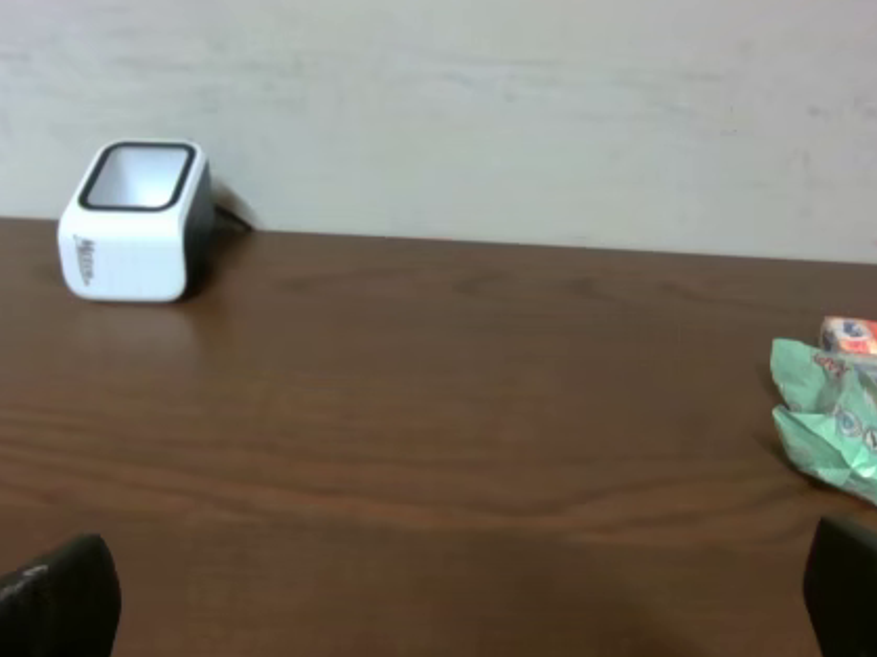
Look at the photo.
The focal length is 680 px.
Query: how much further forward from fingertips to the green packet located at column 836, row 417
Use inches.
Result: 9.7 inches
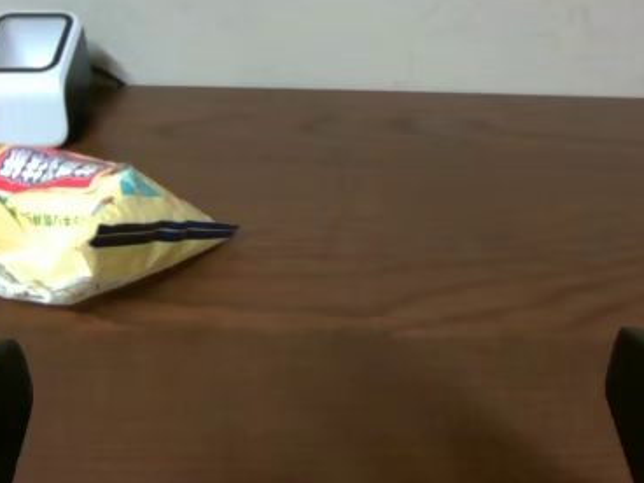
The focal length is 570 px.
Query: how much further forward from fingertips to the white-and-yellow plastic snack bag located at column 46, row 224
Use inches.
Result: 8.4 inches
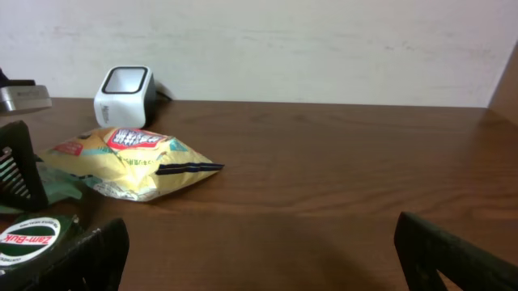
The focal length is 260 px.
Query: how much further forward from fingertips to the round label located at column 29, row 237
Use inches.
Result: 4.8 inches
